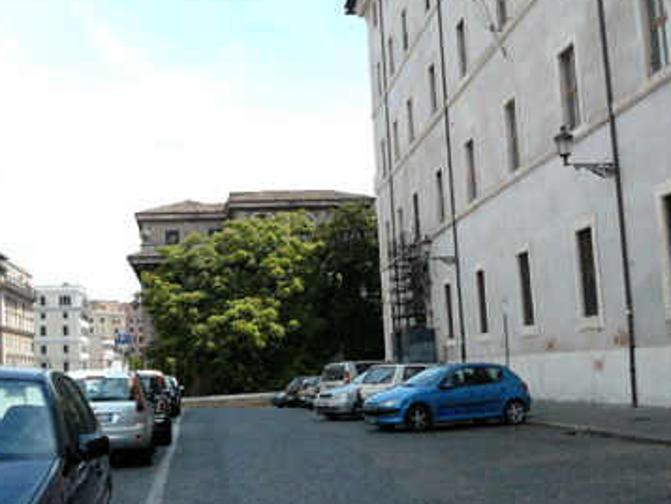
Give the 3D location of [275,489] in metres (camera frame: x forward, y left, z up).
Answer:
(10.40, 0.67, -2.69)

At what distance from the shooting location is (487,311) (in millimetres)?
29131

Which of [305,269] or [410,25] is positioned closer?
[410,25]

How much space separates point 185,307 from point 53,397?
5250cm

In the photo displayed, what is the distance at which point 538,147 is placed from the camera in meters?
24.3

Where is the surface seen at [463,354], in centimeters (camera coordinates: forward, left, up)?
(3163, -444, -356)

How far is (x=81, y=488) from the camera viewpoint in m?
5.45

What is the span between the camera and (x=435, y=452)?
1390 cm

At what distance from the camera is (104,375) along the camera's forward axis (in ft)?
50.6

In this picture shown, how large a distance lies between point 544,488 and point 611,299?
11385 mm

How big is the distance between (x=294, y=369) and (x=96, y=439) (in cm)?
5159

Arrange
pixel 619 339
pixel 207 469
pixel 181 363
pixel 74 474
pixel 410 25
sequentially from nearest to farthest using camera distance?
pixel 74 474, pixel 207 469, pixel 619 339, pixel 410 25, pixel 181 363

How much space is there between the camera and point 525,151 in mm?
25311

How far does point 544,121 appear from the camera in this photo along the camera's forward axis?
23928 mm

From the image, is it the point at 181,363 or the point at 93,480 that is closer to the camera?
the point at 93,480

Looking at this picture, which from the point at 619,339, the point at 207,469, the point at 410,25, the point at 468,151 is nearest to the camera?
the point at 207,469

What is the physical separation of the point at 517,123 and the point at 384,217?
20.5 metres

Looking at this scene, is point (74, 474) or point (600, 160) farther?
point (600, 160)

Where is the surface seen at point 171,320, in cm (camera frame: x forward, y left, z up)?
(5789, 1017, -428)

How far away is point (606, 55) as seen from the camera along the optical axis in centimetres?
2003

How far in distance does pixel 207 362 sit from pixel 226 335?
2.57m

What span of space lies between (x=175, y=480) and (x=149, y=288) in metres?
48.5

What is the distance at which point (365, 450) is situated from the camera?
14.8 m
